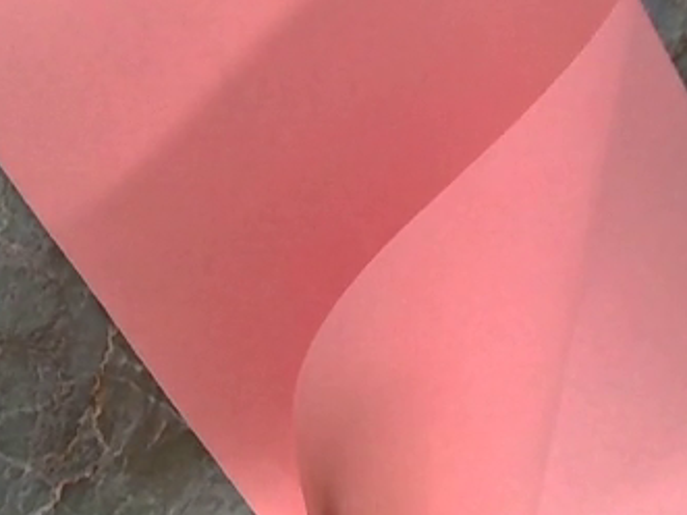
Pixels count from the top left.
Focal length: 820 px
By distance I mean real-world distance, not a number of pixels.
<question>How far is the point at <569, 345> located from the point at <675, 410>? No need to be exact. Reply in plain English.</question>
<answer>The point at <675, 410> lies at a distance from the point at <569, 345> of about 1 inch.</answer>
<question>How far is the point at <509, 470> located from the point at <615, 343>? No need to be exact. Reply in plain English.</question>
<answer>The point at <615, 343> lies at a distance from the point at <509, 470> of about 1 inch.</answer>
<question>How far is the point at <561, 46> located from the point at <470, 177>? No need to be exact. Reply in plain English.</question>
<answer>The point at <470, 177> lies at a distance from the point at <561, 46> of about 1 inch.</answer>
<question>Could you estimate how far the point at <569, 345> is from the camera? No need to be exact. Reply in plain English.</question>
<answer>The estimated depth of the point at <569, 345> from the camera is 5 inches.</answer>
<question>From where this photo was taken, how far away is the point at <509, 470>? No need to be exact. Reply in plain English.</question>
<answer>In this image, the depth of the point at <509, 470> is roughly 5 inches.</answer>
<question>Say the depth of the point at <675, 410>. No need to be exact. Reply in plain English.</question>
<answer>The point at <675, 410> sits 5 inches from the camera.</answer>
<question>What's the range from the camera to the point at <470, 177>? No need to be exact. Reply in plain English.</question>
<answer>The range from the camera to the point at <470, 177> is 5 inches.</answer>
<question>How far away does the point at <482, 507> sit from the point where this was shot? No need to be exact. Reply in plain English.</question>
<answer>The distance between the lens and the point at <482, 507> is 5 inches.</answer>
